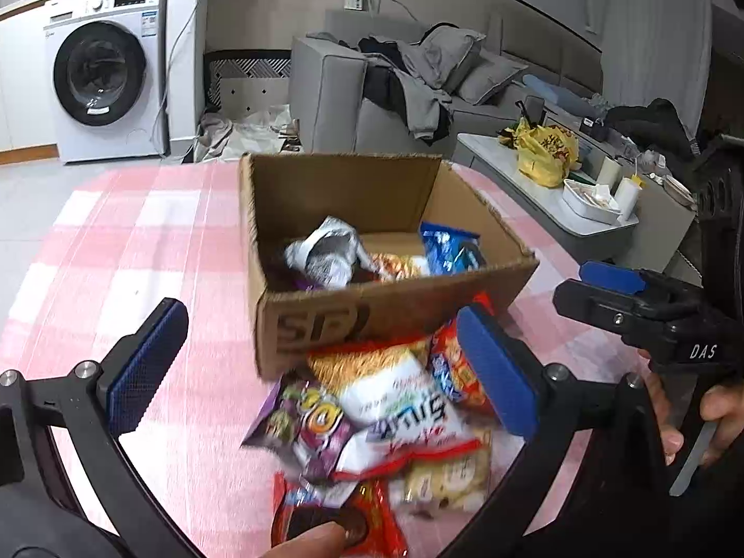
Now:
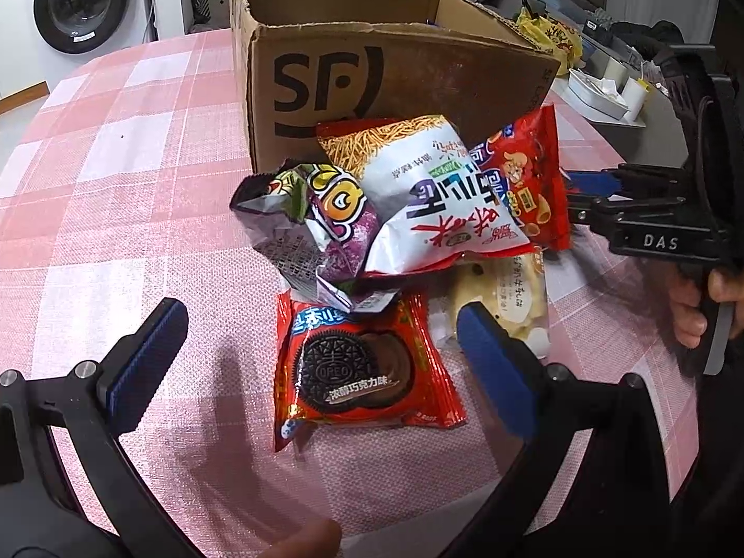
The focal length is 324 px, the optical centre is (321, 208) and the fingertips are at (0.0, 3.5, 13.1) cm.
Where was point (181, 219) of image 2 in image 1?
[195, 396]
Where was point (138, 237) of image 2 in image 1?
[159, 405]
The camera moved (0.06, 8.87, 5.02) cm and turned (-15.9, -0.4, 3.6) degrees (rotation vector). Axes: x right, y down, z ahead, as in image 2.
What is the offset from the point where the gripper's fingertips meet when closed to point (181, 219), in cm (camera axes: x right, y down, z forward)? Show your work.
Same point in image 1: (195, 396)
Lens distortion: too large to triangulate
Depth ≈ 20.5 cm
Right of the camera ≈ -9.5 cm
Down from the camera ≈ 0.7 cm
Offset = (right, down, depth) - fingertips = (-9.5, 0.7, 20.5) - (0.0, 3.5, 13.1) = (-9.5, -2.8, 7.4) cm
Between the fingers? no
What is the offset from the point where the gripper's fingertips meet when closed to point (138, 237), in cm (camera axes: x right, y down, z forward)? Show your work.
Same point in image 1: (159, 405)
Lens distortion: too large to triangulate
Depth ≈ 19.1 cm
Right of the camera ≈ -12.3 cm
Down from the camera ≈ 1.9 cm
Offset = (right, down, depth) - fingertips = (-12.3, 1.9, 19.1) - (0.0, 3.5, 13.1) = (-12.3, -1.6, 6.0) cm
Between the fingers? no
